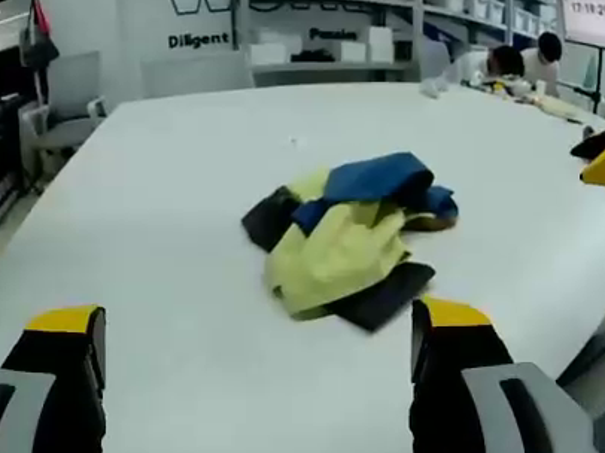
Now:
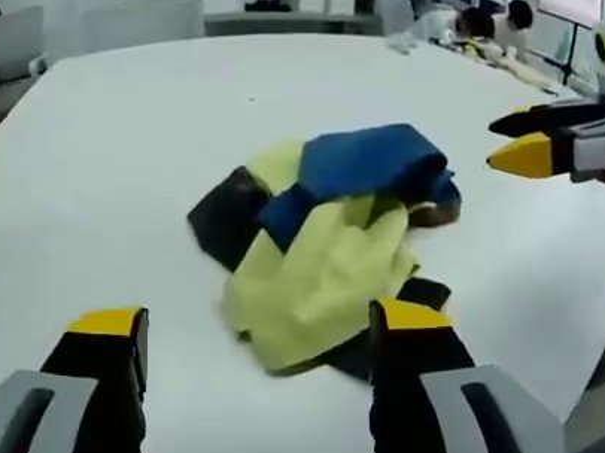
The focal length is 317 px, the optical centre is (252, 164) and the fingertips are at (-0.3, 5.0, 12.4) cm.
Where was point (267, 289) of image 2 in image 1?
[293, 259]
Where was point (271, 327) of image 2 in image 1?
[295, 283]
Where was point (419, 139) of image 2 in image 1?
[414, 162]
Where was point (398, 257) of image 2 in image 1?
[391, 244]
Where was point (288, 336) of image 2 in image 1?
[306, 288]
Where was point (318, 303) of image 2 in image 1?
[329, 267]
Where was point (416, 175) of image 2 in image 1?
[406, 186]
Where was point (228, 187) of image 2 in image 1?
[273, 199]
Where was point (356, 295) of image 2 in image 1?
[356, 264]
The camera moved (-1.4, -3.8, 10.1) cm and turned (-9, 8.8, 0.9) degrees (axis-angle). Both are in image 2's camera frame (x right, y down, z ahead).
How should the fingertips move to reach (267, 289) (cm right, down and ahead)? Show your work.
Same point in image 1: (293, 259)
Lens distortion: small
With the camera's turn undone = (293, 259) rotated by (9, -8.8, -0.9) degrees = (244, 206)
Disparity in y = 206 - 289 = -83 px
Pixels from centre = 206 - 164 = 42 px
Depth = (focal length * move down - pixels from centre * move ahead) / disparity = (317 * (-3.8) - 42 * 10.1) / (-83) = (-1204.6 - 424.2) / (-83) = -1628.8 / (-83) = 19.6 cm
Right of the camera ≈ 1.0 cm
Down from the camera ≈ 8.2 cm
Offset = (right, down, depth) - fingertips = (1.0, 8.2, 19.6) - (-0.3, 5.0, 12.4) = (1.3, 3.2, 7.2) cm
Between the fingers? no
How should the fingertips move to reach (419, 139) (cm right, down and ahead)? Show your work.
Same point in image 1: (414, 162)
Lens distortion: large, but it has little effect on this depth
With the camera's turn undone = (414, 162) rotated by (9, -8.8, -0.9) degrees = (358, 111)
Disparity in x = 358 - 419 = -61 px
Pixels from centre = 358 - 252 = 106 px
Depth = (focal length * move right - pixels from centre * move ahead) / disparity = (317 * (-1.4) - 106 * 10.1) / (-61) = (-443.8 - 1070.6) / (-61) = -1514.4 / (-61) = 24.8 cm
Right of the camera ≈ 14.5 cm
Down from the camera ≈ -2.2 cm
Offset = (right, down, depth) - fingertips = (14.5, -2.2, 24.8) - (-0.3, 5.0, 12.4) = (14.8, -7.2, 12.4) cm
Between the fingers? no
